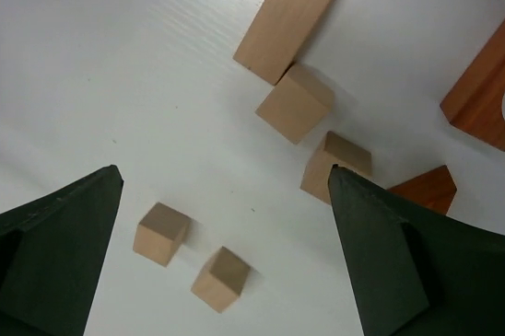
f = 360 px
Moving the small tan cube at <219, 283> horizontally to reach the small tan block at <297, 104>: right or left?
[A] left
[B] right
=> B
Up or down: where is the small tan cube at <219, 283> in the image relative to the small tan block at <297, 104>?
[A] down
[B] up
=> A
